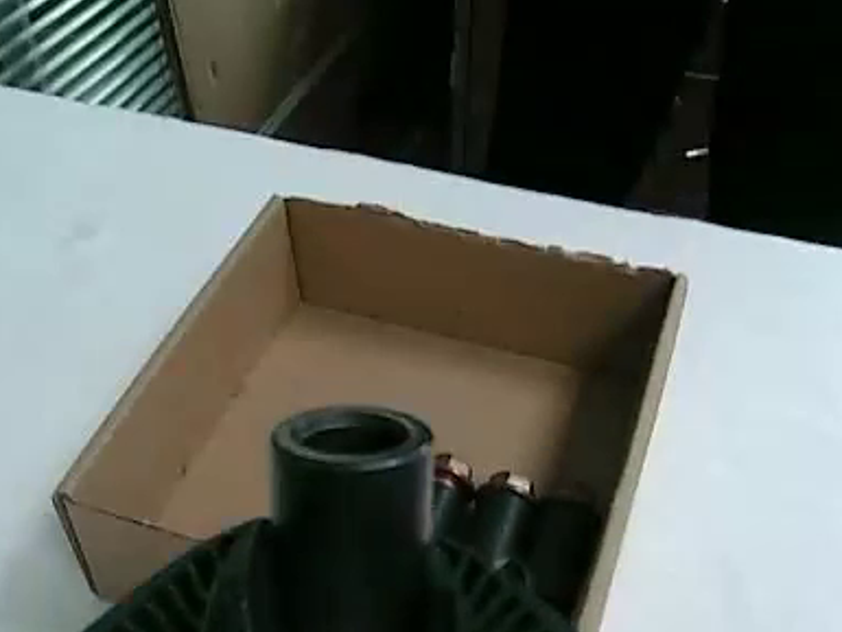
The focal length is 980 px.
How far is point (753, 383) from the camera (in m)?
0.367
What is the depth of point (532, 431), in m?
0.352
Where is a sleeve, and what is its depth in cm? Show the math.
Pixel: (351, 521)
Edge pixels: (273, 569), (426, 571)
Size in the image = √((426 − 273)² + (571 − 569)²) = 153 px
Real size ≈ 2.0 cm
Distance = focal length × real size / size in the image = 980 × 2.0 / 153 = 12.8 cm
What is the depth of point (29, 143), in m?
0.484
